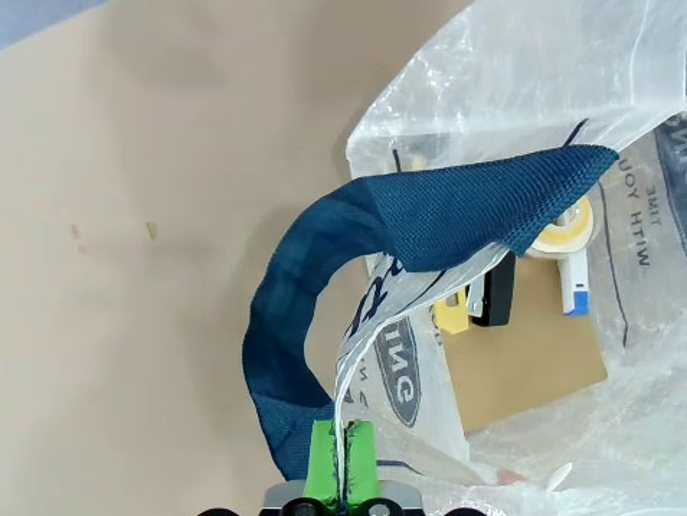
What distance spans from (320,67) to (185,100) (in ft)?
0.337

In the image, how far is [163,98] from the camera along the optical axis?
357mm

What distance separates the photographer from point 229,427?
1.178ft

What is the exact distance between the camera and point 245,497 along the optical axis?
1.180 ft

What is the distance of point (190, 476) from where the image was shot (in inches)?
13.90

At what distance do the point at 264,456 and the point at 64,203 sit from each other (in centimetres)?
23.8

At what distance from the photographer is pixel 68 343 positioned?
1.119ft

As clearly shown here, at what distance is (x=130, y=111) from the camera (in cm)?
35.3

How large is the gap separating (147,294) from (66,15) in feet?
3.892

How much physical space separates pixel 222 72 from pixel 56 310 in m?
0.212

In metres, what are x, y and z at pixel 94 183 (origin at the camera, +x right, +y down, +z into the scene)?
(-0.180, -0.056, 0.347)

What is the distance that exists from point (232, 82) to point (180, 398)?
0.762ft

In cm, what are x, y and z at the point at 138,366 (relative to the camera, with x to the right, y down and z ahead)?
(-14.7, 7.6, 35.0)

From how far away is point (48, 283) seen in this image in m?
0.340

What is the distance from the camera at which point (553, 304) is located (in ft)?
1.259

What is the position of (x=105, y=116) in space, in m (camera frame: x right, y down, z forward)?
(-0.175, -0.107, 0.350)

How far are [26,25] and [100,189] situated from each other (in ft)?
3.839

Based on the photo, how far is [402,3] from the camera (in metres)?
0.386
